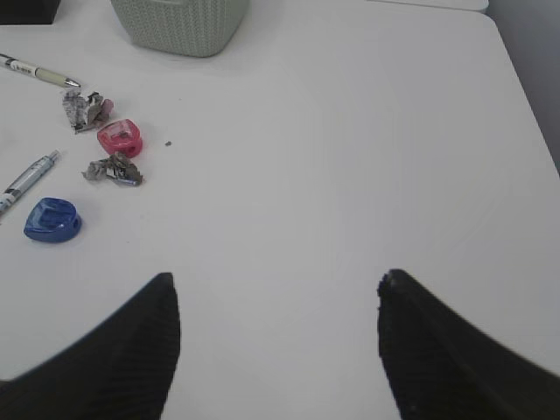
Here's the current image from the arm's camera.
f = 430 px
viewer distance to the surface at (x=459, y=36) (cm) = 60.7
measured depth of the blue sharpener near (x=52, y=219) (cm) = 36.5
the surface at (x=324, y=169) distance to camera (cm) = 44.2
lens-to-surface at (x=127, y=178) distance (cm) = 40.8
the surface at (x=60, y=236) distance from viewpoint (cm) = 36.5
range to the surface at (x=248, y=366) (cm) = 32.0
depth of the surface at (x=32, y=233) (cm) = 35.8
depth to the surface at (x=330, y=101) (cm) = 50.8
